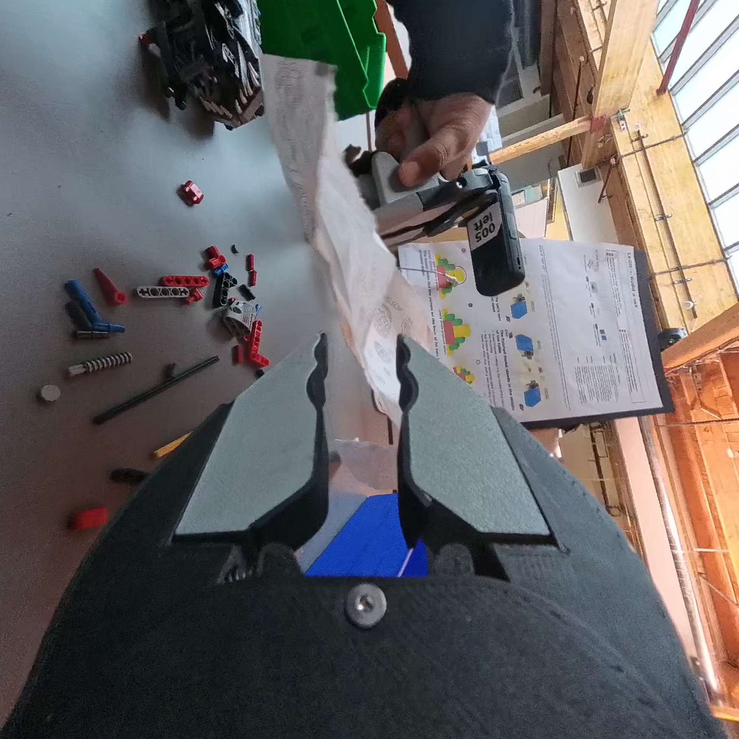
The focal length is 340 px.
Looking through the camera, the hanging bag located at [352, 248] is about 151 mm away.
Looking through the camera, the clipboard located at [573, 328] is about 540 mm away.
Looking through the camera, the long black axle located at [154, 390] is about 215 mm away.
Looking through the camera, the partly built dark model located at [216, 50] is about 236 mm away.
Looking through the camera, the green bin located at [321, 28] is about 369 mm away.
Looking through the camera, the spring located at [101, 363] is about 188 mm away.
